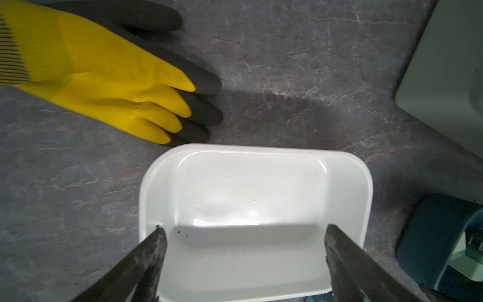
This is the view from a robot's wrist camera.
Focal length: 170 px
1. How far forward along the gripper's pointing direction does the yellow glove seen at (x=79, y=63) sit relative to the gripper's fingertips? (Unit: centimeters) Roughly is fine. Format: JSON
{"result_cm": 11}
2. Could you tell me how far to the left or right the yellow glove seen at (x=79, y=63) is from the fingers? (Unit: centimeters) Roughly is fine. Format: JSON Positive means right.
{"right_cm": -16}
